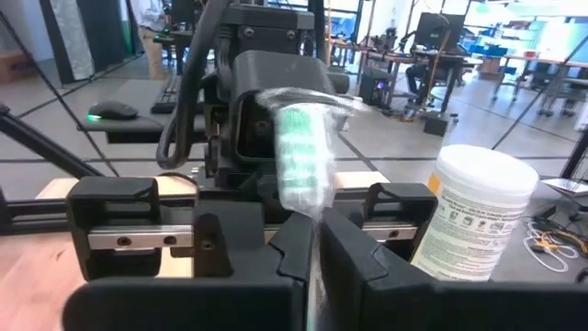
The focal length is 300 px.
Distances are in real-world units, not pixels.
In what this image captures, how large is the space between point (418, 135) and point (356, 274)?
4.073 meters

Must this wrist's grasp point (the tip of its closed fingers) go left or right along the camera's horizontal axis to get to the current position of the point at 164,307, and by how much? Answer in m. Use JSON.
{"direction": "left", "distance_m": 0.025}

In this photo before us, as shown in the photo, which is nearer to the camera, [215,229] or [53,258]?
[215,229]

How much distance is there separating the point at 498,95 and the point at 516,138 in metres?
1.845

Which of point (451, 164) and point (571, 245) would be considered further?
point (571, 245)

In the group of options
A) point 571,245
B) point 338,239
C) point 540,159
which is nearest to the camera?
point 338,239

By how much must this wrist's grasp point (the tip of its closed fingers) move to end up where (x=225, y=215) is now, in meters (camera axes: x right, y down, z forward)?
(-0.038, 0.002, 0.016)

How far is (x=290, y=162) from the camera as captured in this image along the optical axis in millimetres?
112

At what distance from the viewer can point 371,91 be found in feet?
15.117

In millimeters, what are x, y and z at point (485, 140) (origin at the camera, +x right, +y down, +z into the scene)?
(2403, -333, 3663)

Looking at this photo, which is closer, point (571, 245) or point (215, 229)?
point (215, 229)

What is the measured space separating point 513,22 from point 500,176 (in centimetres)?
596.2

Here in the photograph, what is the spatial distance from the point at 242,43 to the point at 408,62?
4.544 meters

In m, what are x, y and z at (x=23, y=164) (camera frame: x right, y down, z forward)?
(-2.163, -0.024, 2.383)

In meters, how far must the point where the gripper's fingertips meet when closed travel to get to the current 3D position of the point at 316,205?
0.005

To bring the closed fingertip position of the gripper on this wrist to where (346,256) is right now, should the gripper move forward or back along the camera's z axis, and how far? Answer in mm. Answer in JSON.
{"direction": "back", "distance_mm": 39}

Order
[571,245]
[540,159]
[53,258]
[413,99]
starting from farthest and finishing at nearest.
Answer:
1. [413,99]
2. [540,159]
3. [571,245]
4. [53,258]

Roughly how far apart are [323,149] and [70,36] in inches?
206.28

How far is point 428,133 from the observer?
3886 millimetres

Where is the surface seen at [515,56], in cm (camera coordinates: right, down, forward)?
(356.4, -175.5, 468.6)

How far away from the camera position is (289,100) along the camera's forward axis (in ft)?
0.384

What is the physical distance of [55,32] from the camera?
3.897 metres

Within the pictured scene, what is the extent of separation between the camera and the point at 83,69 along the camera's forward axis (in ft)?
13.897

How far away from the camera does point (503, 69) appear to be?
498.9 centimetres

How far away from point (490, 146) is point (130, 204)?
412.4 cm

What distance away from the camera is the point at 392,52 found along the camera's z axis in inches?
176.00

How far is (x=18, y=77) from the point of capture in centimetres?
412.5
